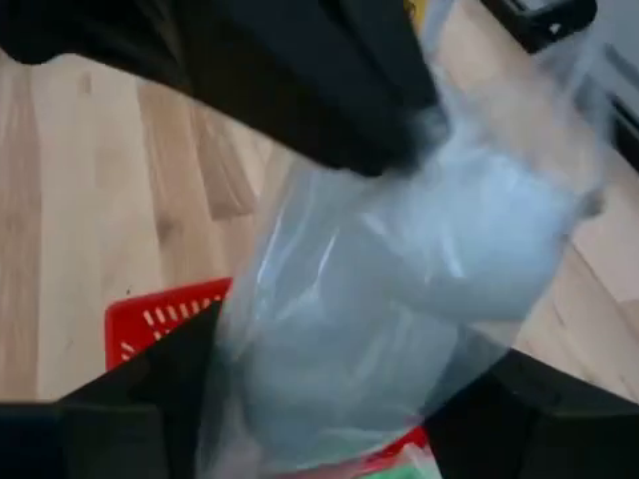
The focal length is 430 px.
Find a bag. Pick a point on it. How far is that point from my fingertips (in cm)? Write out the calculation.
Where the fingertips would meet: pixel (317, 315), depth: about 10.9 cm
Bag: pixel (406, 261), depth: about 5.6 cm
Ahead = object depth - fingertip depth = 5.6 - 10.9 = -5.3 cm
Right of the fingertips: about 0.6 cm
Down from the fingertips: about -1.6 cm
Distance = sqrt(ahead^2 + right^2 + down^2) = sqrt((-5.3)^2 + 0.6^2 + (-1.6)^2) = 5.6 cm
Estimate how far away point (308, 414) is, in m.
0.07
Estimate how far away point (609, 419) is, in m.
0.05
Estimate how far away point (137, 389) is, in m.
0.06
